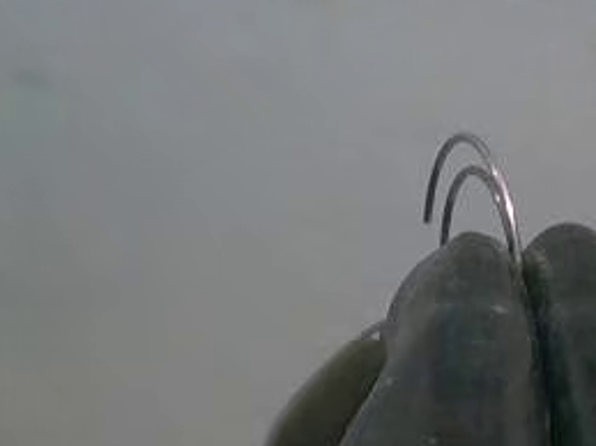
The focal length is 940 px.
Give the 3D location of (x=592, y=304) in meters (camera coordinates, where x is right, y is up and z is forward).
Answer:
(0.024, -0.007, 0.074)

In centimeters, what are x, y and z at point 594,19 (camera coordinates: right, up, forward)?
(17.0, 11.8, 52.3)

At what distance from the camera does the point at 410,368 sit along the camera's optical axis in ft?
0.23

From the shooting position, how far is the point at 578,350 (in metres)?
0.07

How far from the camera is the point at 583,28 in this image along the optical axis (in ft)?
1.73

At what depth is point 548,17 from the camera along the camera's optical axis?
1.761 feet

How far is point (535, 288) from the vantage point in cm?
8.3

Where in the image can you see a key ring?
[477, 182]

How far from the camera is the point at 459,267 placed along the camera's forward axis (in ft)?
0.27

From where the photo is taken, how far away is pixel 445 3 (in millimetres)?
568

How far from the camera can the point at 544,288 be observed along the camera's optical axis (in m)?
0.08
